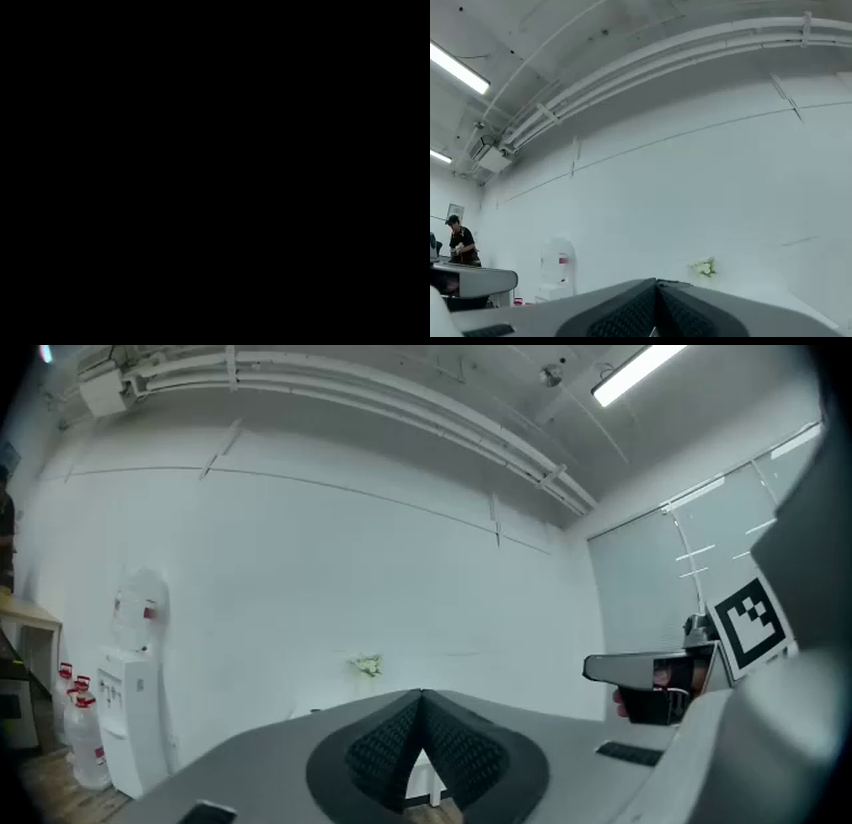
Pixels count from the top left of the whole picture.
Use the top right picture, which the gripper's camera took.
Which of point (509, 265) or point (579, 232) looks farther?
point (509, 265)

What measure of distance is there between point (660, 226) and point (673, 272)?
0.38 metres

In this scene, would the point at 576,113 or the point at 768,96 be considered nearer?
the point at 768,96

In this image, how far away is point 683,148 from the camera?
1494 millimetres

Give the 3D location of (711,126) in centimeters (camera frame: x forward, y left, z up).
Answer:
(146.7, -64.9, 40.9)

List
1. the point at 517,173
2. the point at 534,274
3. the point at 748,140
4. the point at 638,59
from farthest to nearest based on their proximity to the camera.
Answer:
the point at 517,173
the point at 534,274
the point at 638,59
the point at 748,140

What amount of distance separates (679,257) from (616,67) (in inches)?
73.02

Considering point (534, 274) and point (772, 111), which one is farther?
point (534, 274)

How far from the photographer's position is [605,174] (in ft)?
5.91

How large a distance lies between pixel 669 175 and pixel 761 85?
1.40 m

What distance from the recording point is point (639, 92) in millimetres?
2234

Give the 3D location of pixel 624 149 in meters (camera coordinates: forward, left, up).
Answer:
(1.840, 0.187, 0.213)

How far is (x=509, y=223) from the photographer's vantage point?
2525 millimetres

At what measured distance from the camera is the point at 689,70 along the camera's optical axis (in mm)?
2008

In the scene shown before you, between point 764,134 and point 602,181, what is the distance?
1.65 meters

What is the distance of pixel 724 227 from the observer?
1032mm

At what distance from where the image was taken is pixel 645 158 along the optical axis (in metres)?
1.64

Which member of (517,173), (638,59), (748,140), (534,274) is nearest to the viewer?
(748,140)

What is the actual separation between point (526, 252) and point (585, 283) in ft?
4.28

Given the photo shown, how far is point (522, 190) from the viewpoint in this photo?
2.69 meters

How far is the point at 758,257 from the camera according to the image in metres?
0.83

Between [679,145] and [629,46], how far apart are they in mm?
1572

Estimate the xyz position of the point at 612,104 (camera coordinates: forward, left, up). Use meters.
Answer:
(2.400, 0.427, 0.957)
